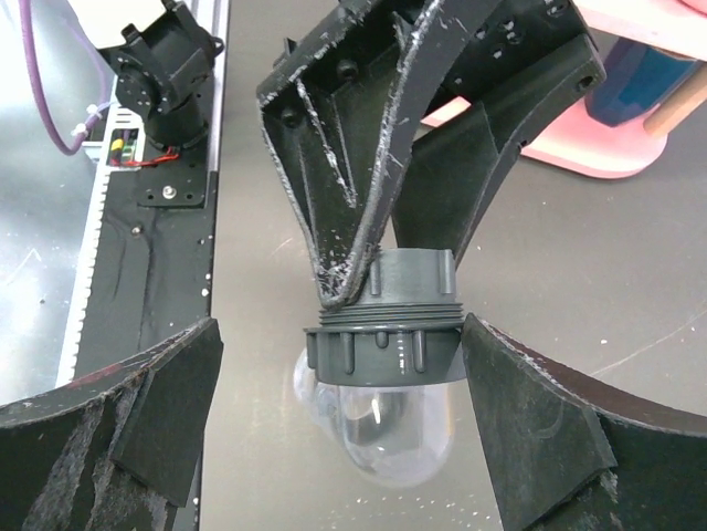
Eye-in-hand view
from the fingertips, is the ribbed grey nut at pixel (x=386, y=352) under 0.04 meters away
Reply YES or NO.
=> YES.
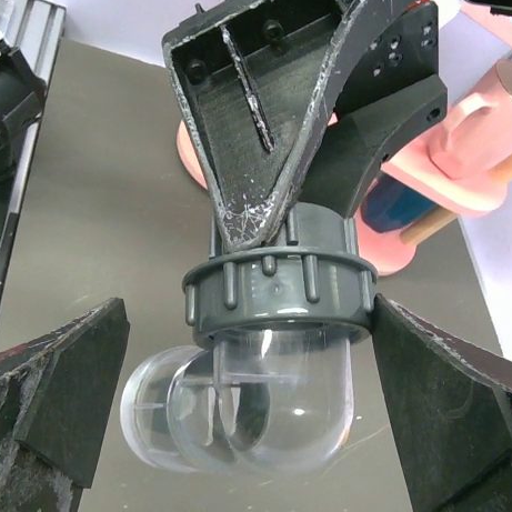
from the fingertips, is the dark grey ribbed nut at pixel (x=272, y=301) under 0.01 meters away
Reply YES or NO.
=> NO.
